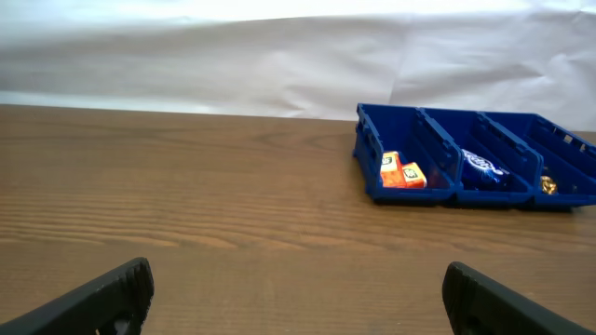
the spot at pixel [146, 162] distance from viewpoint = 17.7 inches.
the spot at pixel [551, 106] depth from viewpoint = 24.0 inches.
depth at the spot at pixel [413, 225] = 14.4 inches.
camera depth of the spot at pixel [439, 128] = 16.1 inches.
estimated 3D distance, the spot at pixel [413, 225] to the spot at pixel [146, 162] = 15.1 inches.
